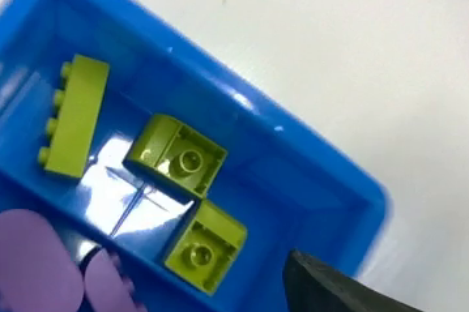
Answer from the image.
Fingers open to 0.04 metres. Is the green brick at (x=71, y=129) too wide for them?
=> No.
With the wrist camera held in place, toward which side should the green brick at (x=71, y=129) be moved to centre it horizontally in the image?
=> right
